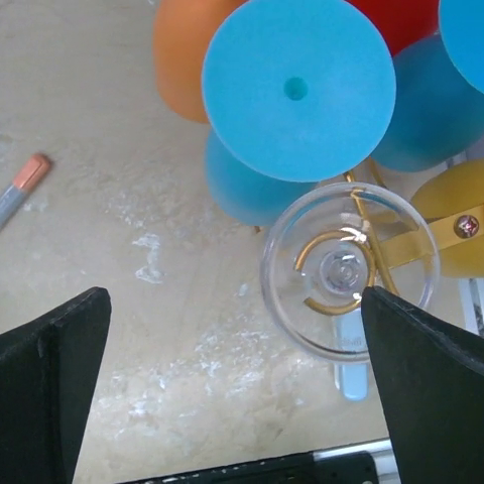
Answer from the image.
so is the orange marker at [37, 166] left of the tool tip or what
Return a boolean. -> true
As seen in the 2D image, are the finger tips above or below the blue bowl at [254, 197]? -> The finger tips appear below the blue bowl at [254, 197] in the 2D image.
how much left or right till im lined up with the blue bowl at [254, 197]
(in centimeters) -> In the left-right direction, the blue bowl at [254, 197] is displaced from the claw by 1.0 cm right.
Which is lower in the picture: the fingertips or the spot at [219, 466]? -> The spot at [219, 466] is lower in the picture.
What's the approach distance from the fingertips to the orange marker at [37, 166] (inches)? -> The along-axis distance from the fingertips to the orange marker at [37, 166] works out to 12.2 in.
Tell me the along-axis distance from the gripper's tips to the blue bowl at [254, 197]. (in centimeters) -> In the gripper's forward direction, the gap from the tips to the blue bowl at [254, 197] measures 10.1 cm.
